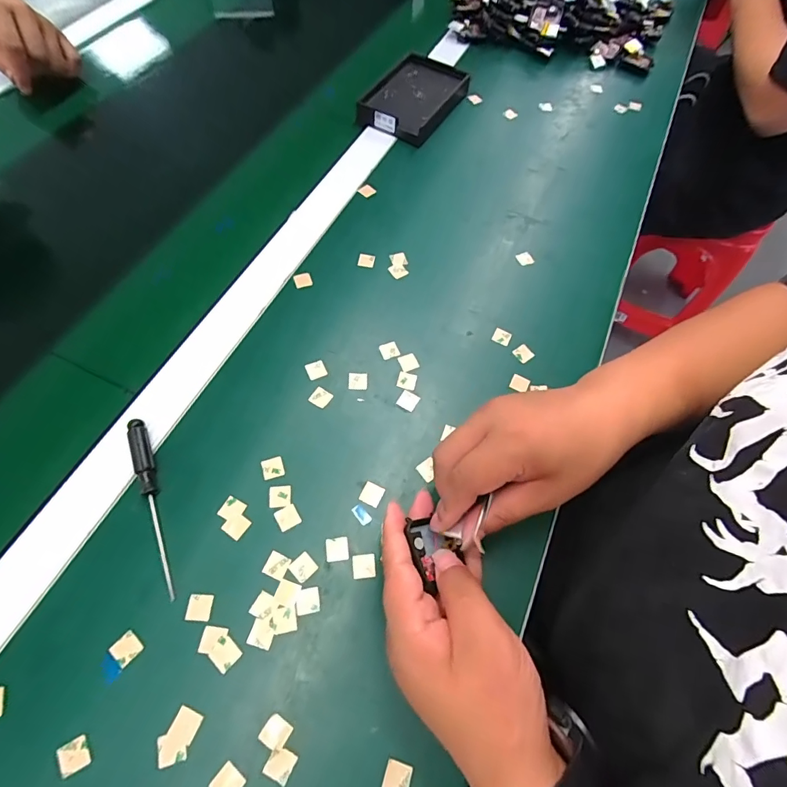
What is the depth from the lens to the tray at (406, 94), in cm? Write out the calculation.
Opposite edges: (356, 121), (469, 75)
True span parallel to the image plane ≈ 15.2 cm
Span in pixels = √((469 - 356)² + (121 - 75)²) = 122 px
Focal length ≈ 440 px
Depth = focal length · true span / span in pixels = 440 · 15.2 / 122 = 54.8 cm
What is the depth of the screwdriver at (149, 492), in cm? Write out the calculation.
Opposite edges: (133, 419), (173, 602)
True span parallel to the image plane ≈ 13.4 cm
Span in pixels = √((173 - 133)² + (602 - 419)²) = 187 px
Depth = focal length · true span / span in pixels = 440 · 13.4 / 187 = 31.5 cm
